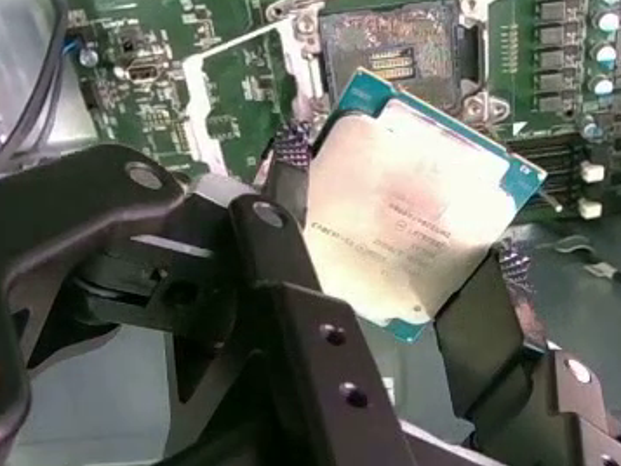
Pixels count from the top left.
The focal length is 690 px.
Q1. Judge whether the cpu seen at <418, 216> lies more than 6 cm away from the camera.
1. Yes 2. No
A1. 1.

Q2. How far does the camera sit from the spot at pixel <392, 11>?
1. 13.8 cm 2. 29.6 cm
A2. 2.

Q3. what is distance of the spot at pixel <9, 371> to the camera
1. 13.0 cm 2. 6.5 cm
A3. 2.

Q4. Where along the depth axis is the spot at pixel <320, 273>, counting from the camera?
1. 15.1 cm 2. 3.6 cm 3. 7.4 cm
A4. 1.

Q5. Range to the spot at pixel <534, 96>?
1. 16.3 cm 2. 31.3 cm
A5. 2.

Q6. Would you say the spot at pixel <242, 275> sits under 5.7 cm away from the camera?
1. No 2. Yes
A6. 1.

